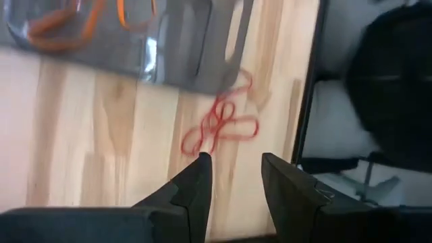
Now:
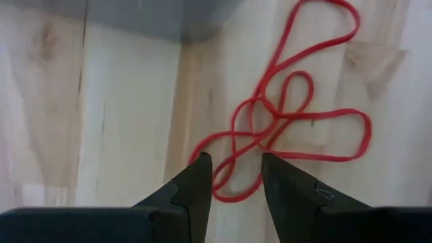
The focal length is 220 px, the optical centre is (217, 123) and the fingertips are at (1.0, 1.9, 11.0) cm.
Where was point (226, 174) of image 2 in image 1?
[198, 146]
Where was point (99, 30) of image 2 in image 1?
[143, 85]
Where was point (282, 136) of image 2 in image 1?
[222, 128]
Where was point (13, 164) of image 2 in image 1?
[101, 146]
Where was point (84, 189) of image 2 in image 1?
[133, 156]
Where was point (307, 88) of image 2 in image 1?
[232, 108]
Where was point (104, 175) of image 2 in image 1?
[143, 149]
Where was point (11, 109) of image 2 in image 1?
[101, 120]
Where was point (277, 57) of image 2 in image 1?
[219, 96]
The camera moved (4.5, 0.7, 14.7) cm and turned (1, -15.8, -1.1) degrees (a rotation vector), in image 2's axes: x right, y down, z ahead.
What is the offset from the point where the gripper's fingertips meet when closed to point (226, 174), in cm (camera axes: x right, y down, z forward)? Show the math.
Match in image 1: (198, 146)
Lens distortion: small, but there's too little parallax to triangulate reliably
Depth ≈ 12.4 cm
Right of the camera = (x - centre x) * depth / focal length = (226 - 217) * 12.4 / 220 = 0.5 cm
Down from the camera = (y - centre y) * depth / focal length = (174 - 123) * 12.4 / 220 = 2.9 cm
Offset = (right, down, depth) - fingertips = (0.5, 2.9, 12.4) - (1.0, 1.9, 11.0) = (-0.5, 1.0, 1.4) cm
Between the fingers? maybe
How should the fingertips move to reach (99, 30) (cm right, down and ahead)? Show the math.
Match in image 1: (143, 85)
Lens distortion: small
Corrected for the turn = (143, 85) rotated by (-1, 15.8, 1.1) degrees = (207, 90)
Parallax in x = 207 - 99 = 108 px
Pixels from centre = 207 - 217 = -10 px
Depth = (focal length * move right - pixels from centre * move ahead) / parallax = (220 * 4.5 - (-10) * 14.7) / 108 = (990 - (-147)) / 108 = 1137 / 108 = 10.5 cm
Right of the camera ≈ -5.7 cm
Down from the camera ≈ -4.6 cm
Offset = (right, down, depth) - fingertips = (-5.7, -4.6, 10.5) - (1.0, 1.9, 11.0) = (-6.7, -6.5, -0.5) cm
Between the fingers? no
